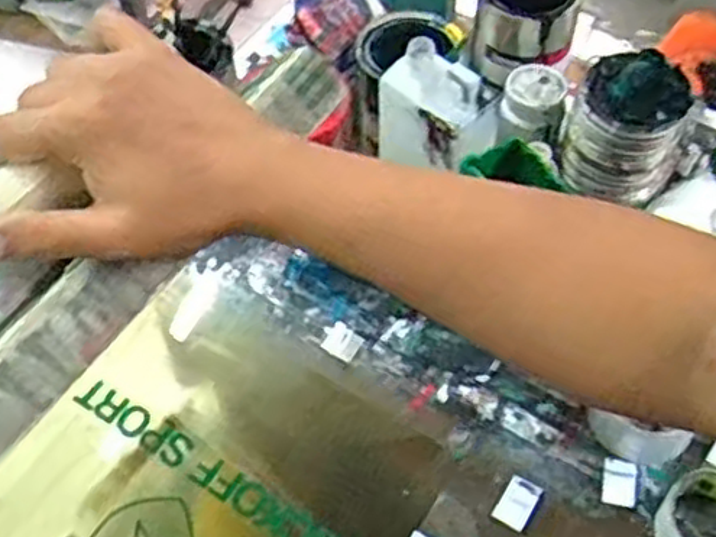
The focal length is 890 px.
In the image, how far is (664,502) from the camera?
2.437ft

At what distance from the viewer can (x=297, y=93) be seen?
0.49 metres

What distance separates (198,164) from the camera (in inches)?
15.48

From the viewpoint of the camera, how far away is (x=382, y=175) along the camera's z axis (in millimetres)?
409

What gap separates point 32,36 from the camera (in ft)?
7.80

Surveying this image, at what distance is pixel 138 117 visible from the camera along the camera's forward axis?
393 mm

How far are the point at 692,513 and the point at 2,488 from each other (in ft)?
2.19

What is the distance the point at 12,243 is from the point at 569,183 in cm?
66.0

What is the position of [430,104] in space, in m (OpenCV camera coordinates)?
(0.062, -0.140, 0.758)

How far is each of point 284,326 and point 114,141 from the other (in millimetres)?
513

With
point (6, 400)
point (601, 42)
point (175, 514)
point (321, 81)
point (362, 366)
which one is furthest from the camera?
point (601, 42)

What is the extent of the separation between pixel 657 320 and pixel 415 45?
42.2 cm

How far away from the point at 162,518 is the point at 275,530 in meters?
0.10

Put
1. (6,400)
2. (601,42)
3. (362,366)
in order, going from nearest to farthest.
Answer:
1. (6,400)
2. (362,366)
3. (601,42)

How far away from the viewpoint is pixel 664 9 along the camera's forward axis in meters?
2.64

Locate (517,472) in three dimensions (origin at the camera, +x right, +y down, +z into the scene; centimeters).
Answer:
(14.0, 17.9, 78.4)

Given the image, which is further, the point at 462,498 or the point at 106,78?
the point at 462,498

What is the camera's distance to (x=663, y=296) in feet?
1.31

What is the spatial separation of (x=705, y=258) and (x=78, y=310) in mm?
290

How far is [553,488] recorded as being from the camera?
77.7 cm

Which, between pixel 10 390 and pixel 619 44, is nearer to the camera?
pixel 10 390

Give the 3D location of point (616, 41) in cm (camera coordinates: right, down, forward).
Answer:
(68.1, -59.7, 233.1)

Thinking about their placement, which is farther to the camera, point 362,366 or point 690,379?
point 362,366
